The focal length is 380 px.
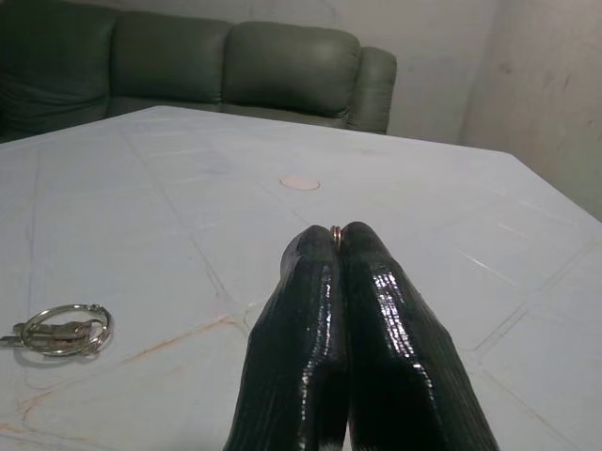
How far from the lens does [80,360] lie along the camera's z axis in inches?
7.48

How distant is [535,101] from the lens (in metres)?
1.041

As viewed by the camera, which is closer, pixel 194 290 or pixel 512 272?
pixel 194 290

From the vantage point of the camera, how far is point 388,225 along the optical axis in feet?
1.252

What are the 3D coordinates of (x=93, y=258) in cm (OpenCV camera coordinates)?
(-15.0, 2.5, 26.9)

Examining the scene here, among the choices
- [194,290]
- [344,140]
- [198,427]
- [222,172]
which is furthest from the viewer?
[344,140]

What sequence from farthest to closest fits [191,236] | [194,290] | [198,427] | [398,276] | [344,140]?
[344,140] > [191,236] > [194,290] > [198,427] > [398,276]

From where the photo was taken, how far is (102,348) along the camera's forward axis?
0.198 metres

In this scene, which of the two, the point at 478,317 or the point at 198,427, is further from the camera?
the point at 478,317

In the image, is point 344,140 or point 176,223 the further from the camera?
point 344,140

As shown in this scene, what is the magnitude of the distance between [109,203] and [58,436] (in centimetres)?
23.9

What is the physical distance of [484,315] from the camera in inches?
10.22

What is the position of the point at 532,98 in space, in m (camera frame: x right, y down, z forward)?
(0.657, -0.360, 1.061)

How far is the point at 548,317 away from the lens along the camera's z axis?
26.5 cm

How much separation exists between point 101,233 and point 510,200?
48.2 cm

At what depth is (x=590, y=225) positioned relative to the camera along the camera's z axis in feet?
1.443

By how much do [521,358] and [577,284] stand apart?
5.27 inches

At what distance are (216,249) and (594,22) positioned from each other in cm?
104.0

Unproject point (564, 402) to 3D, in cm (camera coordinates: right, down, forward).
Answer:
(13.8, 9.4, 19.7)

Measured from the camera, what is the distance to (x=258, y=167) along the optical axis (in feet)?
1.663

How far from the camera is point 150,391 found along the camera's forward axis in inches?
7.06

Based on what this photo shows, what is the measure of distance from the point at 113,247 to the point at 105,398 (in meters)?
0.140

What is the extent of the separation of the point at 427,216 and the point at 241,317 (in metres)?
0.262
